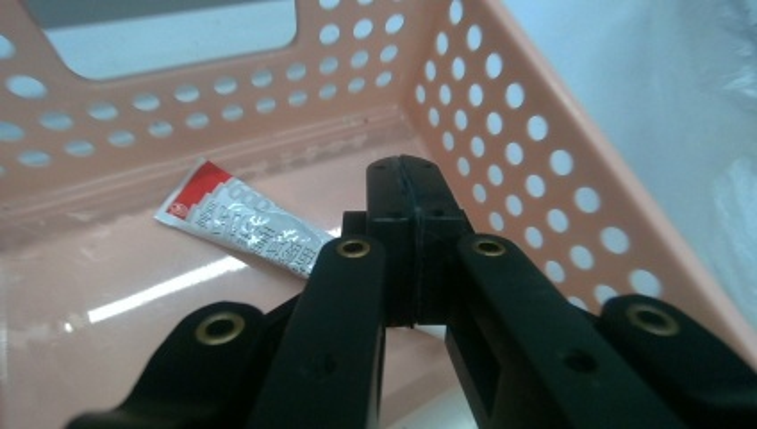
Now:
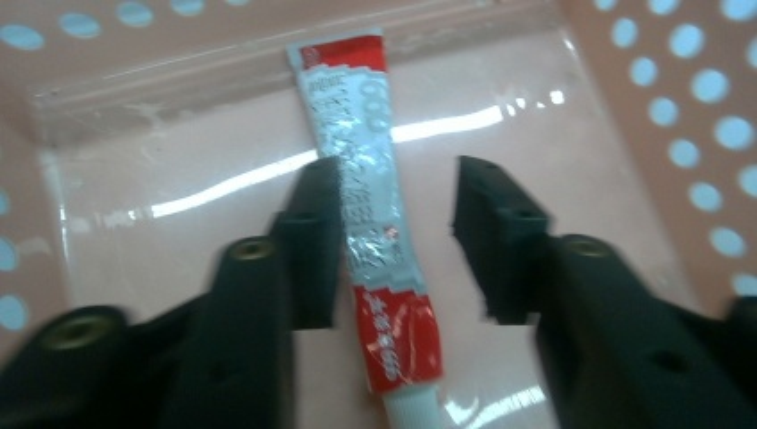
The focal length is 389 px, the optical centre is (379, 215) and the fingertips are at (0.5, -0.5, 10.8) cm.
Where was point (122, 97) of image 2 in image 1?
[64, 207]
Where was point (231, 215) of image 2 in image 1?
[157, 322]
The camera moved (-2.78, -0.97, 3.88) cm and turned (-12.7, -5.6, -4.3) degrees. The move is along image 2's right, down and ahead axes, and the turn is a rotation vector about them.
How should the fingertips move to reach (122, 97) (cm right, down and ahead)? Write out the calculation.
Same point in image 1: (64, 207)
Lens distortion: small
With the camera's turn undone = (64, 207) rotated by (12.7, 5.6, 4.3) degrees = (118, 101)
Shift in x = 118 - 122 = -4 px, too small to triangulate
Estimated depth ≈ 12.8 cm
Right of the camera = (x - centre x) * depth / focal length = (122 - 379) * 12.8 / 389 = -8.5 cm
Down from the camera = (y - centre y) * depth / focal length = (97 - 215) * 12.8 / 389 = -3.9 cm
From the fingertips = (right, down, depth) - fingertips = (-8.5, -3.9, 12.8) - (0.5, -0.5, 10.8) = (-9.0, -3.4, 2.0) cm
If I closed now, would that point be between the fingertips? no
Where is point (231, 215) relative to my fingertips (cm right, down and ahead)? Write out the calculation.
Same point in image 1: (157, 322)
Lens distortion: too large to triangulate
Estimated depth ≈ 12.6 cm
Right of the camera = (x - centre x) * depth / focal length = (231 - 379) * 12.6 / 389 = -4.8 cm
Down from the camera = (y - centre y) * depth / focal length = (215 - 215) * 12.6 / 389 = 0.0 cm
From the fingertips = (right, down, depth) - fingertips = (-4.8, 0.0, 12.6) - (0.5, -0.5, 10.8) = (-5.3, 0.5, 1.8) cm
If I closed now, would that point be between the fingertips? no
